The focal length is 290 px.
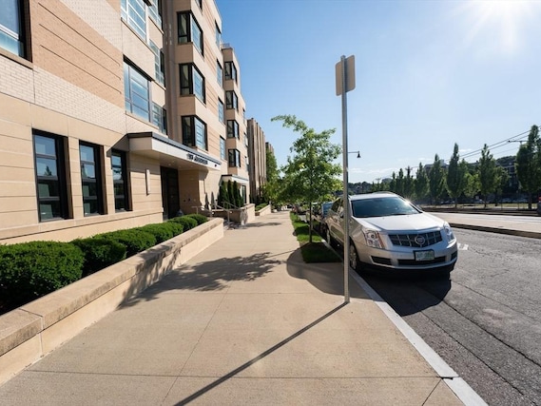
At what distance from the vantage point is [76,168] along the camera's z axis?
702cm

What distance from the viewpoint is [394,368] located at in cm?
278

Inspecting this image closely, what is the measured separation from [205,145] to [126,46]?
8703 mm

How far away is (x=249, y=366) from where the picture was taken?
2.84 metres

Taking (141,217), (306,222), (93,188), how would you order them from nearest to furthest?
(93,188)
(141,217)
(306,222)

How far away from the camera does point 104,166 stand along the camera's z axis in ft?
26.6

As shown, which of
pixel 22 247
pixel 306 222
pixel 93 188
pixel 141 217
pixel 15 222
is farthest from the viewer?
pixel 306 222

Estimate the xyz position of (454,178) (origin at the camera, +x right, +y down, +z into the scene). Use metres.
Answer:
(29.02, -3.89, 46.74)

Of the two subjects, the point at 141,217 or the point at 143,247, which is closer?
the point at 143,247

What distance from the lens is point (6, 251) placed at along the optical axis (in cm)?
407

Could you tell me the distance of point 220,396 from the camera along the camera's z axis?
242 centimetres

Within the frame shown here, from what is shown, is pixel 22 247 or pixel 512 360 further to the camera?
pixel 22 247

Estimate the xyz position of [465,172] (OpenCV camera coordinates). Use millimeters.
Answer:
(30771, -4810, 46933)

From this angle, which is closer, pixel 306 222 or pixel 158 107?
pixel 158 107

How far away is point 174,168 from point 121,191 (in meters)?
7.03

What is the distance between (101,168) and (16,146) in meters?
2.66

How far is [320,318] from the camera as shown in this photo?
3920 millimetres

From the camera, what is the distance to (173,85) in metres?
15.4

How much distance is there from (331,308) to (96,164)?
734 cm

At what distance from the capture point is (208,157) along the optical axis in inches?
607

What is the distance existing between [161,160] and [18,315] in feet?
32.6

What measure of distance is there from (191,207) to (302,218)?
8.67m

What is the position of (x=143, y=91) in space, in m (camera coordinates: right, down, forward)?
(-4.76, -4.15, 10.84)
